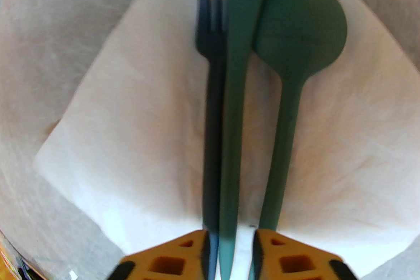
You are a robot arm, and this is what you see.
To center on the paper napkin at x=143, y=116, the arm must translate left.
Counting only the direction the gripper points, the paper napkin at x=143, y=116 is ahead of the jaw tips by 4.1 cm.
